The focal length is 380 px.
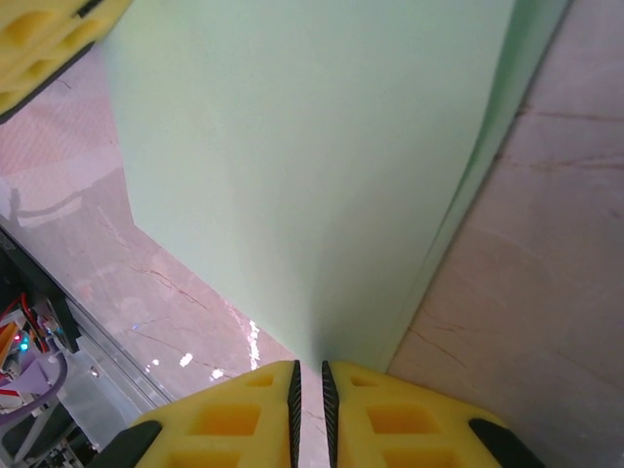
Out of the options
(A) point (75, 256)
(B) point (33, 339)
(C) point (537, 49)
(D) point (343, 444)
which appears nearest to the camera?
(C) point (537, 49)

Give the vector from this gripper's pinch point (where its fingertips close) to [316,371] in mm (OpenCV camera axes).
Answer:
(1, 0, 5)

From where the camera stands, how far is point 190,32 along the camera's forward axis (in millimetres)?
74

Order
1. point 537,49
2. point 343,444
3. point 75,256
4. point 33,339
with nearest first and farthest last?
point 537,49 < point 343,444 < point 75,256 < point 33,339

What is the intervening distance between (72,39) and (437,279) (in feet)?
0.281

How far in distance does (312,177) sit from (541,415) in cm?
5.4

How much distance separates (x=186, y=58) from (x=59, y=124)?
0.296 ft

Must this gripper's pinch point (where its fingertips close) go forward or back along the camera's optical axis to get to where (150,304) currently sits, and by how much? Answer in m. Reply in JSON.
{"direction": "forward", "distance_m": 0.068}

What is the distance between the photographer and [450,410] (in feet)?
0.213

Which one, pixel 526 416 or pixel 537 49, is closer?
pixel 537 49

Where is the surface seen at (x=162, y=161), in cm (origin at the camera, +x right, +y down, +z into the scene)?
(-3.9, -2.0, 10.2)

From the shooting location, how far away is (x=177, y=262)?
124mm

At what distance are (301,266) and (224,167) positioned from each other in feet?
0.092

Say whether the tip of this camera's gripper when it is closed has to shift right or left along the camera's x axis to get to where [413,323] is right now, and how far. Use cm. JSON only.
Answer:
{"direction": "right", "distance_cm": 1.8}

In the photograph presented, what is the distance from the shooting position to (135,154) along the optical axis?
0.363 ft

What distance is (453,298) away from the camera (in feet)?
0.201

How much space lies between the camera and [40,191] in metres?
0.198

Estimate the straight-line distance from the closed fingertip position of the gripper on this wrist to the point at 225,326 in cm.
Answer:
4.0

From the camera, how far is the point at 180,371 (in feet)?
0.571

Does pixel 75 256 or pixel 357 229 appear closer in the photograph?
pixel 357 229

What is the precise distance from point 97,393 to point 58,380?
35 millimetres

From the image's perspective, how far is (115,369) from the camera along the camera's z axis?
270 millimetres

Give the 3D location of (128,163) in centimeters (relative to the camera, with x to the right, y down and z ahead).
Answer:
(-5.5, -2.2, 11.7)

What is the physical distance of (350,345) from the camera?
0.276ft

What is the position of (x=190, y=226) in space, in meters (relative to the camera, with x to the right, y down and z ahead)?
(-0.033, -0.002, 0.108)

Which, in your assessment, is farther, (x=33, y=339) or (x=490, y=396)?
(x=33, y=339)
